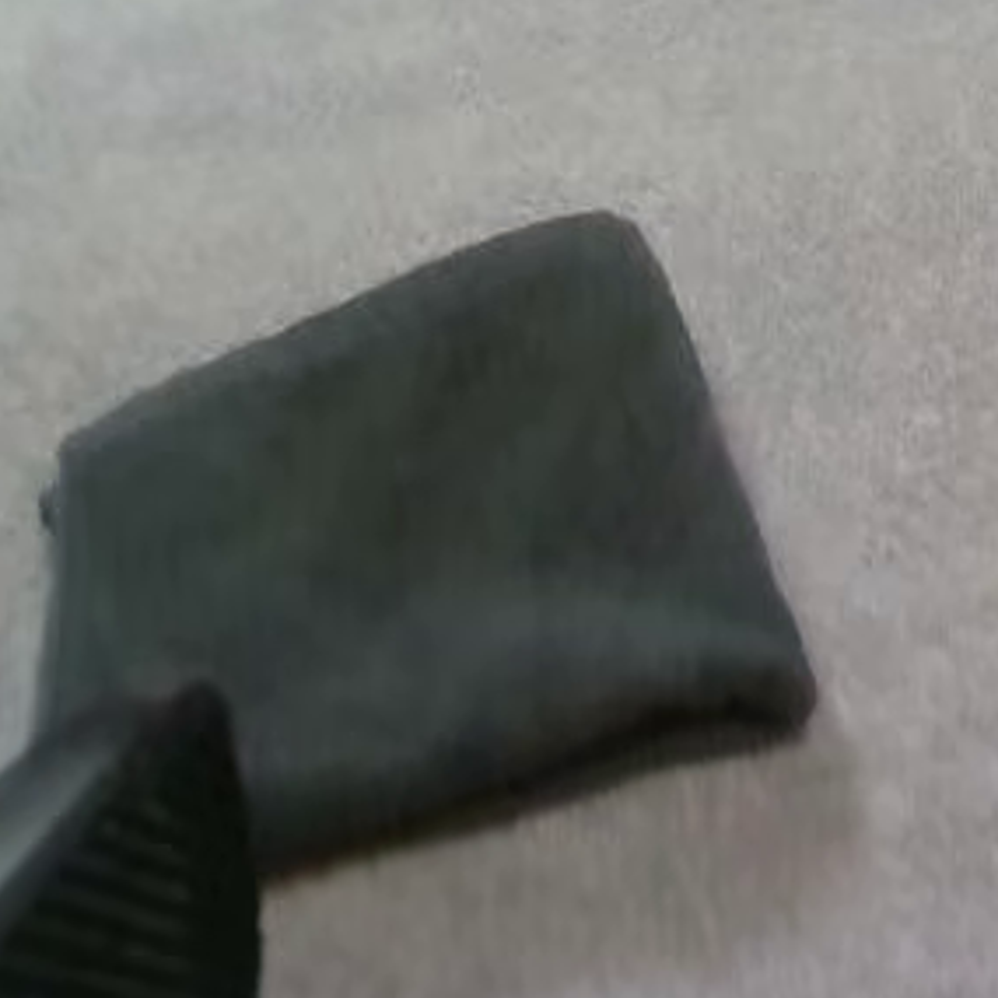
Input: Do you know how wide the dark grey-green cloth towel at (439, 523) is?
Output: Approx. 15.4 cm
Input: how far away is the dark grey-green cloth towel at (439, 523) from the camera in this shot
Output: Approx. 46.4 cm
